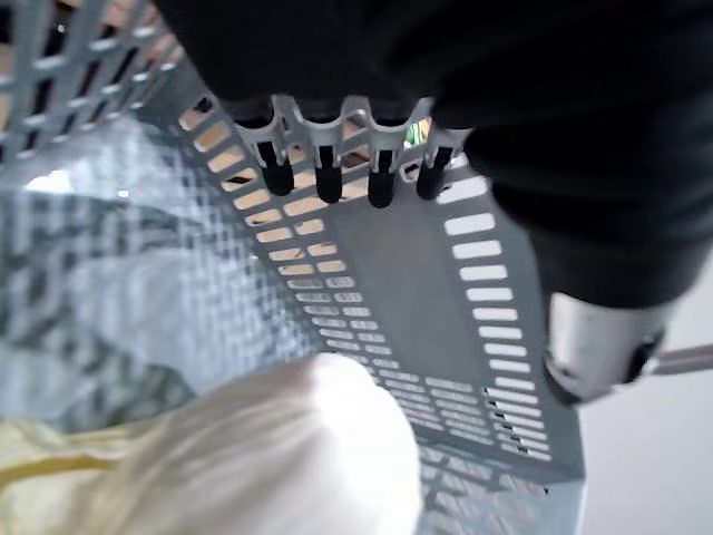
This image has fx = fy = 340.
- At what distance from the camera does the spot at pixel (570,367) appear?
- 11.2 centimetres
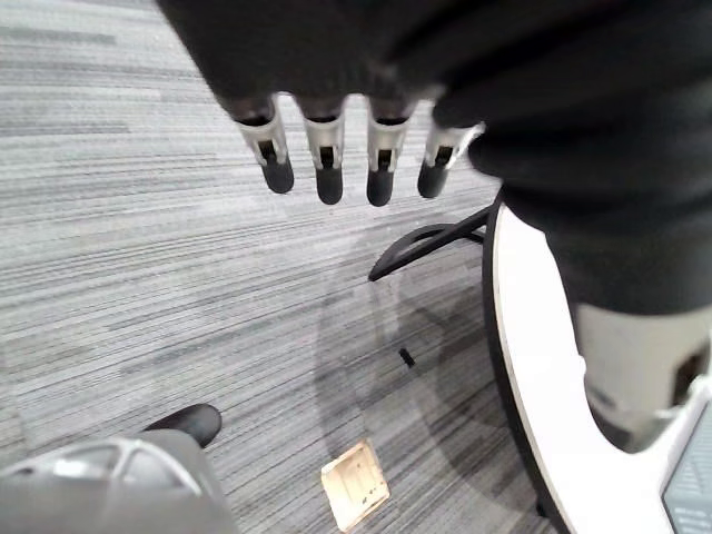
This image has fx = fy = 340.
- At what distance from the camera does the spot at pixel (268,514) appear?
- 50.3 centimetres
